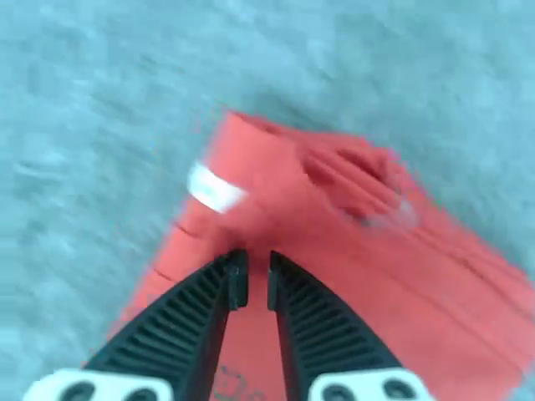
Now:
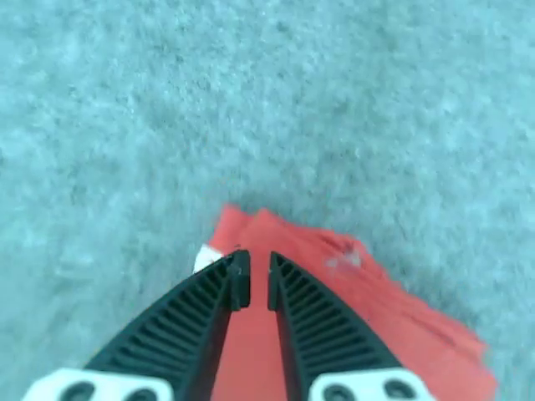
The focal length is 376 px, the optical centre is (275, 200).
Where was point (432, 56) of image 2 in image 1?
out of view
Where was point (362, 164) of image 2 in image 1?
[394, 40]
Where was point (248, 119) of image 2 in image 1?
out of view
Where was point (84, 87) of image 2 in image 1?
out of view
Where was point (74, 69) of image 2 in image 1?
out of view
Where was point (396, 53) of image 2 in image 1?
out of view
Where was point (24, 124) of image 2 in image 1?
out of view
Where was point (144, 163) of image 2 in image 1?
[111, 36]
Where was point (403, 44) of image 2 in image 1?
out of view
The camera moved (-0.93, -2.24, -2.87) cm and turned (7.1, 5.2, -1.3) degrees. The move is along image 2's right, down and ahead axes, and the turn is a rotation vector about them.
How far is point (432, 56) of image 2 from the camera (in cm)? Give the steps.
Match in image 1: out of view, so can't triangulate
Estimated depth ≈ 17.8 cm
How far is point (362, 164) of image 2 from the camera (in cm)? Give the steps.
Match in image 1: (394, 40)
Lens distortion: small
Without the rotation = (394, 40) rotated by (-7.1, -5.2, 1.3) degrees = (356, 98)
Shift in y = 98 − 164 = -66 px
Pixels from centre = 98 − 200 = -102 px
Depth = (focal length × move down − pixels from centre × move ahead) / shift = (376 × (-2.24) − (-102) × (-2.87)) / (-66) = (-842.24 − 292.74) / (-66) = -1134.98 / (-66) = 17.2 cm
